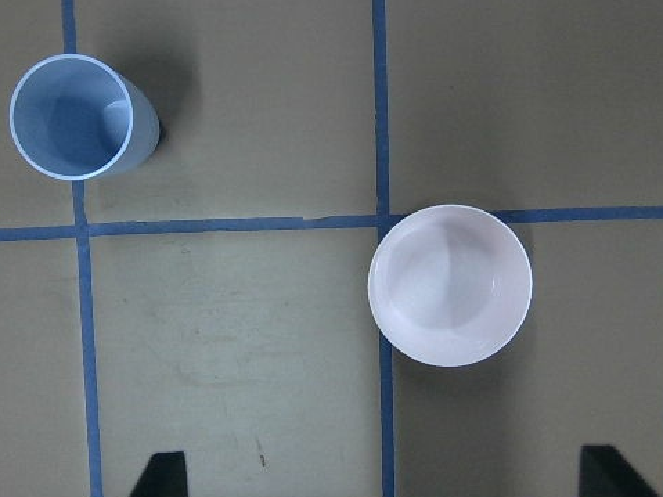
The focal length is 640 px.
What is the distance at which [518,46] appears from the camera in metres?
0.489

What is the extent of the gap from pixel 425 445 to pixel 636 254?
0.227m

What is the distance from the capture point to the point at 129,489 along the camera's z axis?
536mm

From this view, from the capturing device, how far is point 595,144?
1.631ft

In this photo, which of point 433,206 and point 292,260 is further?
point 292,260

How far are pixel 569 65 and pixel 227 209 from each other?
28.9cm

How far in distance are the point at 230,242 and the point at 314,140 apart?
0.105m

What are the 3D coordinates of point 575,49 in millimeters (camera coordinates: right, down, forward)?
(188, -154, 489)

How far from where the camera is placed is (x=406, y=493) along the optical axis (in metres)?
0.532

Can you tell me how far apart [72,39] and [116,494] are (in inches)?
14.58

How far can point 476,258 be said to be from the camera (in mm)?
505

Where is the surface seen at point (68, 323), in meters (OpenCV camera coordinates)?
(-0.213, 0.060, 0.520)

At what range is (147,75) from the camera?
49.7cm

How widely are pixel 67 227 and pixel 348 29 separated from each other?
272 mm

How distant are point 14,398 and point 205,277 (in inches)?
7.38

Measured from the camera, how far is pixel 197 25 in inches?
19.33

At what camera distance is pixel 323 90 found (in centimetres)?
49.5

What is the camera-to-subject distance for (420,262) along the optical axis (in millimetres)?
509

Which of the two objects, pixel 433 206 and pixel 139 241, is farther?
pixel 139 241

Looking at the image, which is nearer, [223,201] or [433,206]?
[433,206]

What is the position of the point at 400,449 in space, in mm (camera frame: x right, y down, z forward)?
(56, 164, 528)
